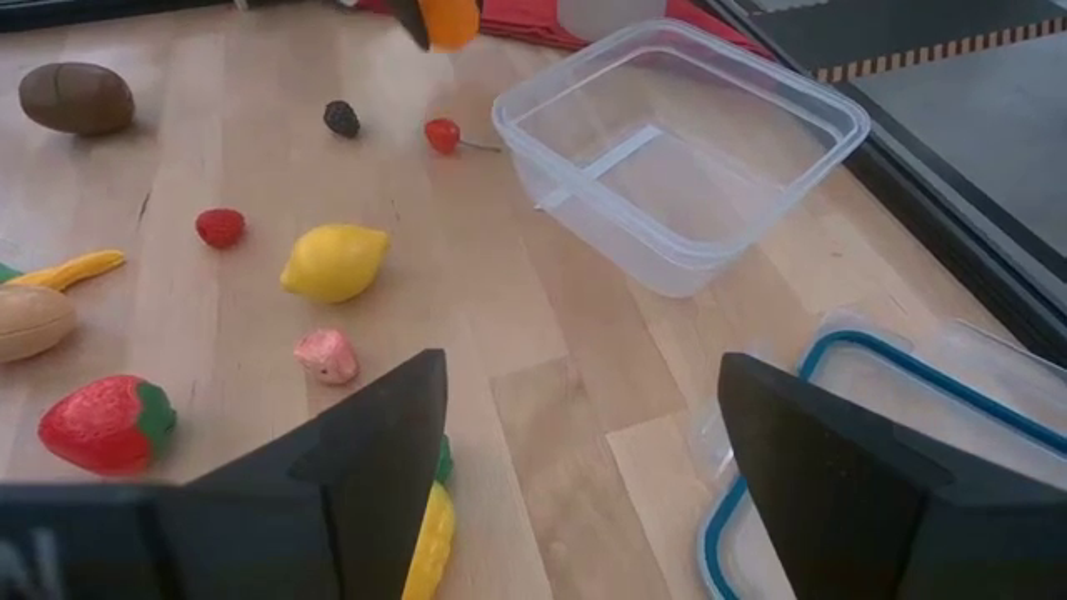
Of the container at pixel 672,139 and the lemon at pixel 339,252, the one with the larger depth is the container.
The container at pixel 672,139 has a width of 6.5 inches.
From the image, the width of the lemon at pixel 339,252 is estimated at 1.8 inches.
